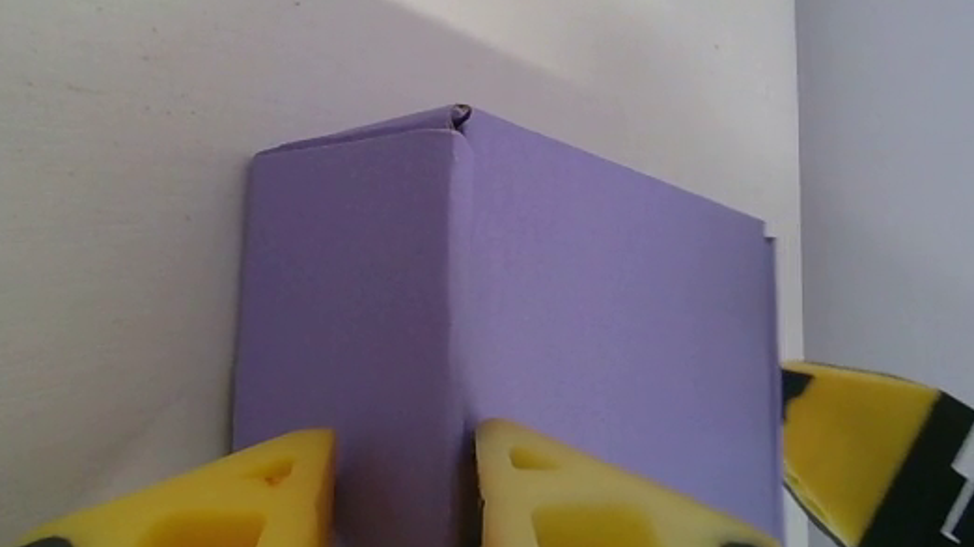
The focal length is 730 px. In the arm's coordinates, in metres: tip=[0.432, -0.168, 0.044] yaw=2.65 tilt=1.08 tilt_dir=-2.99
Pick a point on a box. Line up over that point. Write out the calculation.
Box: pixel (456, 269)
Where the gripper would land: (233, 433)
Offset right in the image ≈ -0.003 m
Offset up in the image ≈ 0.025 m
Image right, in the arm's axes = (cos(yaw), sin(yaw)) = (cos(2.65), sin(2.65)) = (-0.882, 0.472)
Image up, in the arm's axes = (-sin(yaw), cos(yaw)) = (-0.472, -0.882)
Move = offset right × image right + offset up × image up = -0.003 × (-0.882, 0.472) + 0.025 × (-0.472, -0.882) = (-0.009, -0.023) m
Goal = tip + move = (0.432, -0.168) + (-0.009, -0.023) = (0.423, -0.191) m
Distance to move = √((-0.009)² + (-0.023)²) = 0.025 m
Lined up to begin with (within 0.02 m)? 0.025 ≥ 0.02, so no
